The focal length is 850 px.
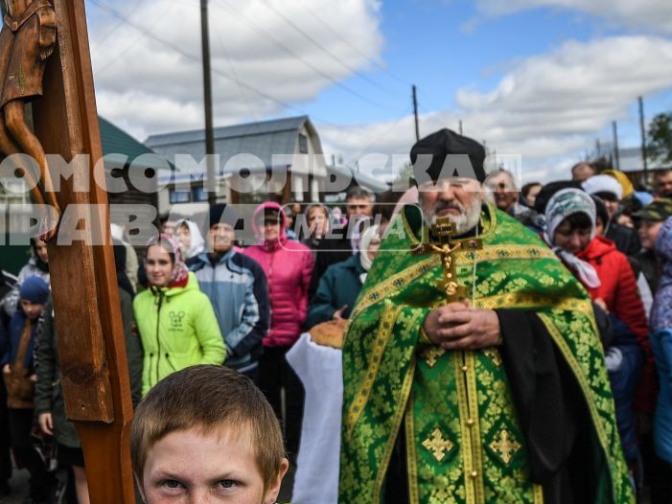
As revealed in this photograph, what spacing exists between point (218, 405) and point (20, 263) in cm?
1840

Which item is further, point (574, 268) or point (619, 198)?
point (619, 198)

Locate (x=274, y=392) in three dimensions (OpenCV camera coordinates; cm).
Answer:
(-52, 110, 686)

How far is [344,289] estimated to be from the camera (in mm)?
5833

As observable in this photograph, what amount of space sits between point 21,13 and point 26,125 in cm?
23

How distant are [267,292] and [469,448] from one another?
10.9 ft

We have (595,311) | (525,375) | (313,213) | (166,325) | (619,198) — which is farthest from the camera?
(313,213)

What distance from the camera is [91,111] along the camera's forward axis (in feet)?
5.33

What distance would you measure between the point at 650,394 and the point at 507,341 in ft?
8.34

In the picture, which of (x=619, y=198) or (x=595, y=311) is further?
(x=619, y=198)

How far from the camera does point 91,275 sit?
60.1 inches

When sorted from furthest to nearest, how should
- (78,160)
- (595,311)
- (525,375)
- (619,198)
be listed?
(619,198) > (595,311) > (525,375) > (78,160)

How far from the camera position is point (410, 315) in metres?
3.28

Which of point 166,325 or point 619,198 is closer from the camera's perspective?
point 166,325

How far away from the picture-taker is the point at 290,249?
269 inches

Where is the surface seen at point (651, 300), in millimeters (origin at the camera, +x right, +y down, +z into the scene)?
(1774, 263, 5552)

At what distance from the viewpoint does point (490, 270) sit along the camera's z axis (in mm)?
3372

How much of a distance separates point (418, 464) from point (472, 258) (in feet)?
2.58

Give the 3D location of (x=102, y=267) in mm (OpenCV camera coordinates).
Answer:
(-436, 30, 1540)

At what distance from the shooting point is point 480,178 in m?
3.44

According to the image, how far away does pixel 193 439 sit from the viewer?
1539 millimetres

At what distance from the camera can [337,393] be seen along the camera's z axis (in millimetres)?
4502

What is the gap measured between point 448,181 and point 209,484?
203 cm
